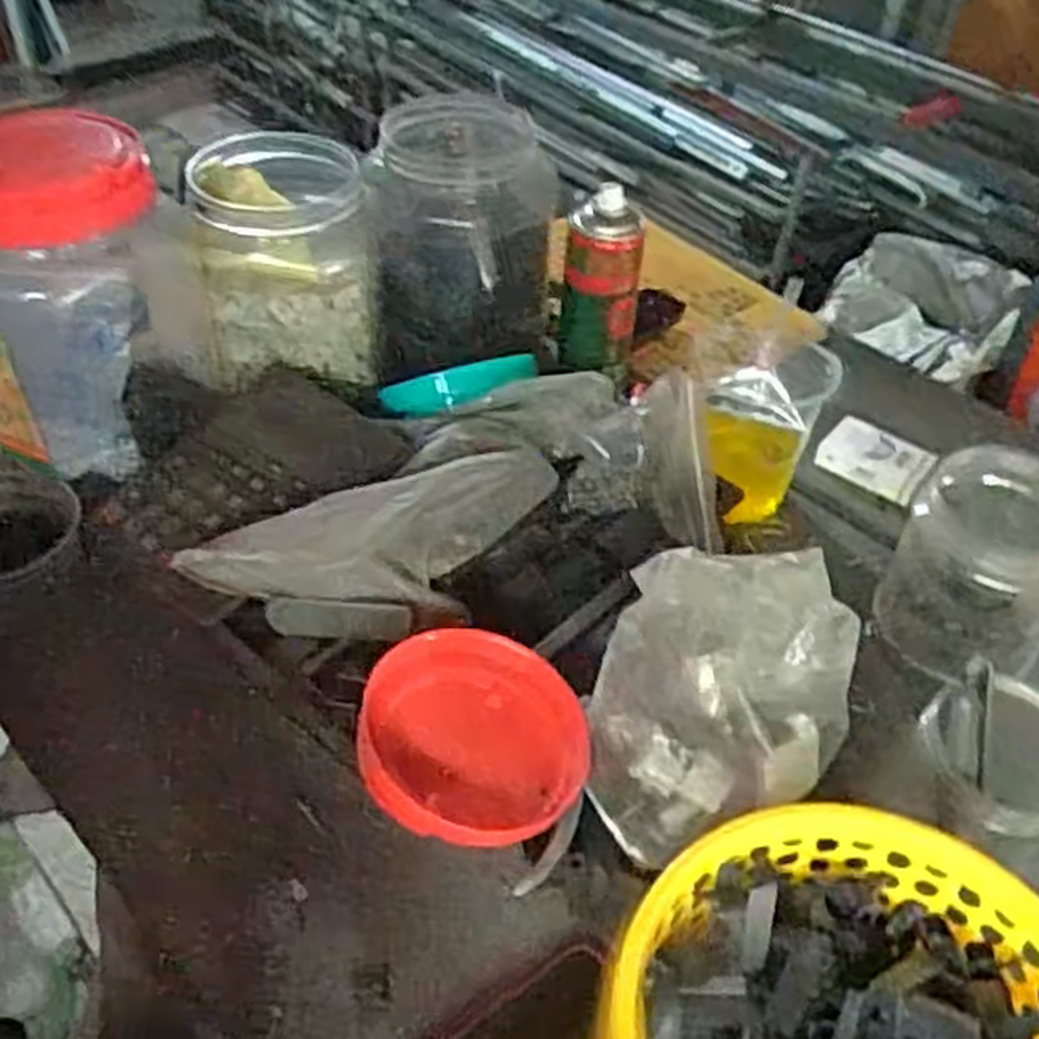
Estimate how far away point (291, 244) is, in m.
0.77
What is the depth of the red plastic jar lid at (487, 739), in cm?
64.4
